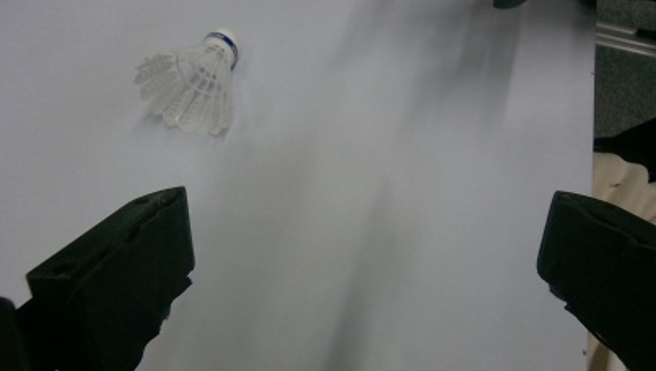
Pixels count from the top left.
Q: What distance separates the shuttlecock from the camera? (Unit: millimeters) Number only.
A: 263
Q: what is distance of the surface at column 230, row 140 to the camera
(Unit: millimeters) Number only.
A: 249
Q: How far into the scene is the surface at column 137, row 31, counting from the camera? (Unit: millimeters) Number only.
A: 290
